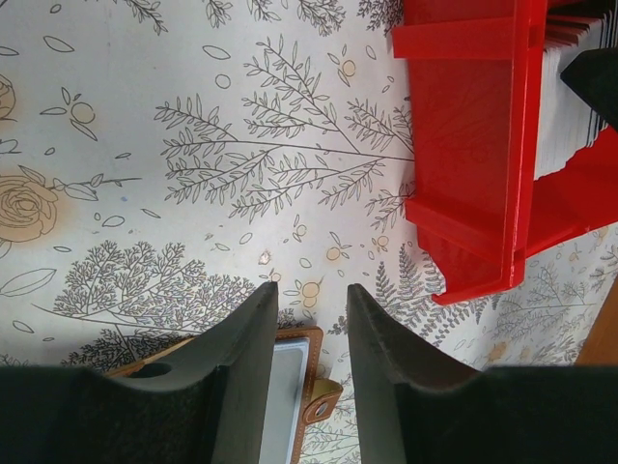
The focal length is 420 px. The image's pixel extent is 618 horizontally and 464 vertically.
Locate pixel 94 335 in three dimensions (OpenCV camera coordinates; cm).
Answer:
(-9.7, 4.7, 18.7)

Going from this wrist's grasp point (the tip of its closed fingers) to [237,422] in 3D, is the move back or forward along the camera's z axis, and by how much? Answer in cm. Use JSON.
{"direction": "back", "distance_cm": 8.0}

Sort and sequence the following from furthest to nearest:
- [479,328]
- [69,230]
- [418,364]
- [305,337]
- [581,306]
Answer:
1. [581,306]
2. [479,328]
3. [305,337]
4. [69,230]
5. [418,364]

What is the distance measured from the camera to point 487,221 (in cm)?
18.9

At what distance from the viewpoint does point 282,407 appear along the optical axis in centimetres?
23.8

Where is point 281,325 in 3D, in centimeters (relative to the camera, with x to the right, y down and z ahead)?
(-1.5, 5.2, 23.4)

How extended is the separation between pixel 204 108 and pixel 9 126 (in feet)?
0.23

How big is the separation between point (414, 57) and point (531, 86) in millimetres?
62

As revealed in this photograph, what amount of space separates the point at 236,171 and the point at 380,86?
8.6 cm

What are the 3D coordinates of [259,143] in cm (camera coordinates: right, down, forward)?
(-2.3, -4.1, 19.2)

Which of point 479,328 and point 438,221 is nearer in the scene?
point 438,221

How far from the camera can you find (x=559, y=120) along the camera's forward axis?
0.17 meters

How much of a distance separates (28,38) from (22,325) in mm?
111

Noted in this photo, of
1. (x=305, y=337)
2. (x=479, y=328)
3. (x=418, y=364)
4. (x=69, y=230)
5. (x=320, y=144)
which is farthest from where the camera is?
(x=479, y=328)

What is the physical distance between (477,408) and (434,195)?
7.92 inches

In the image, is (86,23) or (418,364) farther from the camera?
(86,23)

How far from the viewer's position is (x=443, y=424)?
0.147 ft

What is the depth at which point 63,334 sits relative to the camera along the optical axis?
7.11 inches

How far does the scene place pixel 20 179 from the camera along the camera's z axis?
15.5cm

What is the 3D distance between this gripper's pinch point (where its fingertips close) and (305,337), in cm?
9.1

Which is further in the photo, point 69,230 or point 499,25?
point 69,230

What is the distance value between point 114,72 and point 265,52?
0.200 ft

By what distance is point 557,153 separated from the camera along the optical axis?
0.18m

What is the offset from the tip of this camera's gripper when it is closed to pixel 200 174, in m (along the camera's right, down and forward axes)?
(-0.049, -0.046, 0.035)

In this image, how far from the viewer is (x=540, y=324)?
371 mm

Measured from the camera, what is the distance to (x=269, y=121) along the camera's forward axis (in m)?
0.19

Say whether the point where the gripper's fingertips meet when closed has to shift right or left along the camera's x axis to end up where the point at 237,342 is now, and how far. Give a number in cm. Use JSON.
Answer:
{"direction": "left", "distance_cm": 1.7}
